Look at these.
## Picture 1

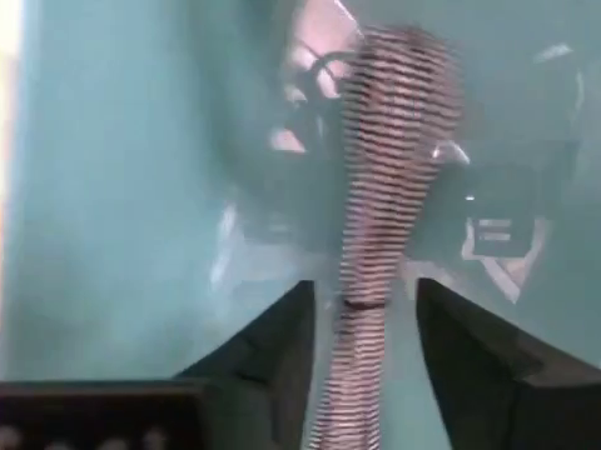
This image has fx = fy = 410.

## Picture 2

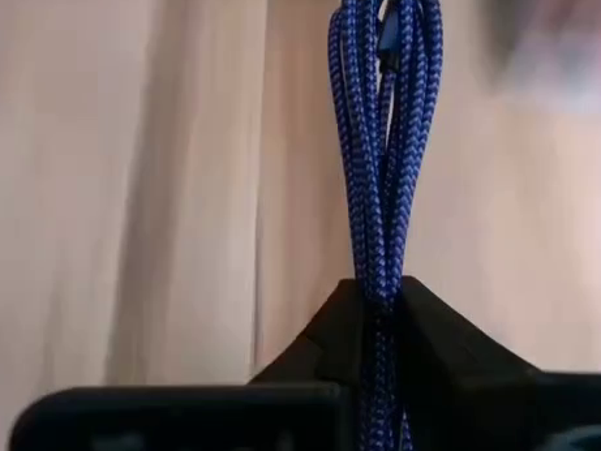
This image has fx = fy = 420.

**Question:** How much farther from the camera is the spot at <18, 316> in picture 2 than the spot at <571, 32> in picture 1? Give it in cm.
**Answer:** 2.7

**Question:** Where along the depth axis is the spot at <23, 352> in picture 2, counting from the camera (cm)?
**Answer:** 13.0

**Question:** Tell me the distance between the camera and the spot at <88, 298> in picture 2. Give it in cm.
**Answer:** 13.6

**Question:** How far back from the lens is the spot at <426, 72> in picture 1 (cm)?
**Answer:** 10.4

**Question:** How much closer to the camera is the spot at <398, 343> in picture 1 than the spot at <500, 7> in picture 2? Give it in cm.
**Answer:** 3.6

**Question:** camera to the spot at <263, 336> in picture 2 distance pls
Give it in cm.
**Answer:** 13.5

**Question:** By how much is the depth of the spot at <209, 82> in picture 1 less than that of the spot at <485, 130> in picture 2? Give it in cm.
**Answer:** 3.2

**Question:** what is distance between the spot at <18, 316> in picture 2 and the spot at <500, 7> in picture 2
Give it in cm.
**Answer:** 22.0

